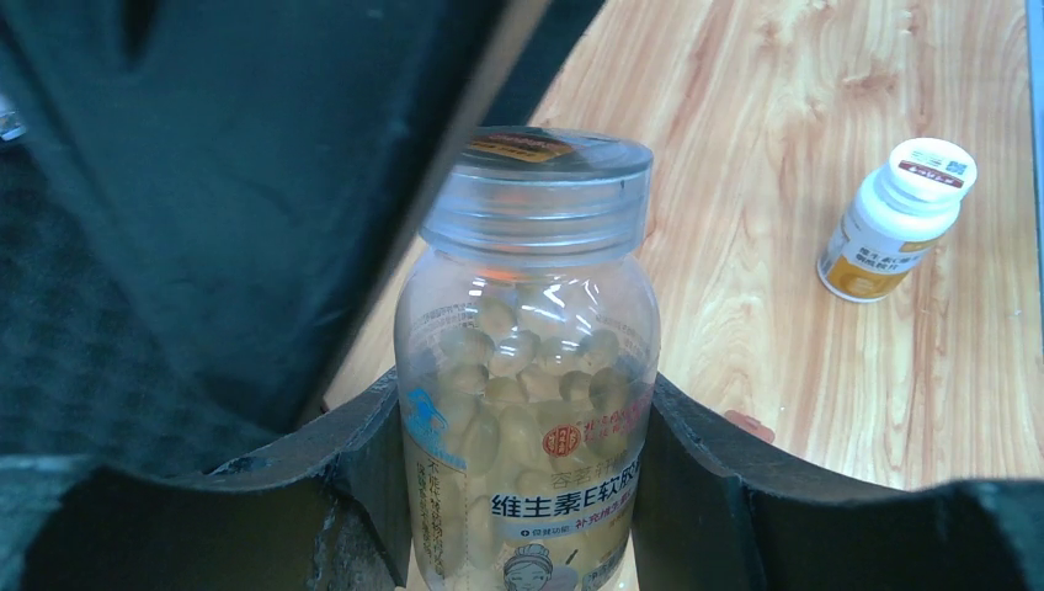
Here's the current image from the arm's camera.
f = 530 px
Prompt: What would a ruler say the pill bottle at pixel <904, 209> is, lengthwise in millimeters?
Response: 110 millimeters end to end.

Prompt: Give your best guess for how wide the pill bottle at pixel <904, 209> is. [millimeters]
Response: Looks like 51 millimeters.

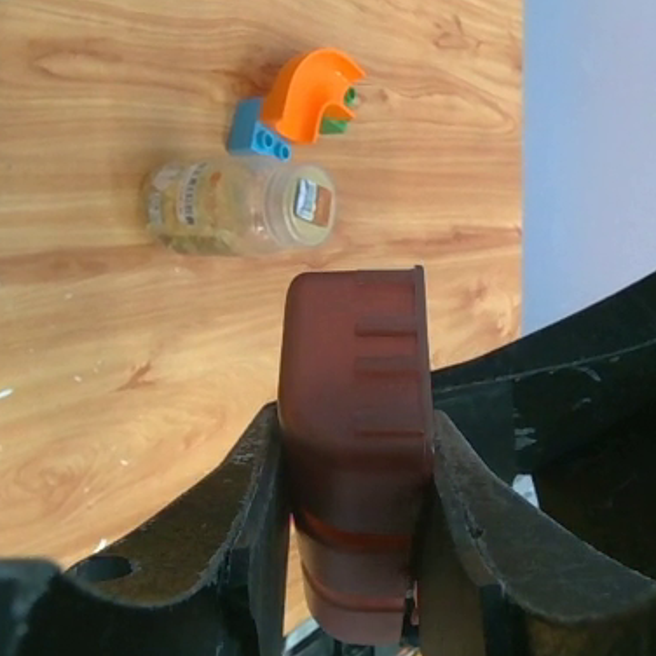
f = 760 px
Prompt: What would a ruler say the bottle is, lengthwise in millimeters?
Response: 98 millimeters end to end.

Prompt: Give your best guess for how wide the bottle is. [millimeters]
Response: Looks like 46 millimeters.

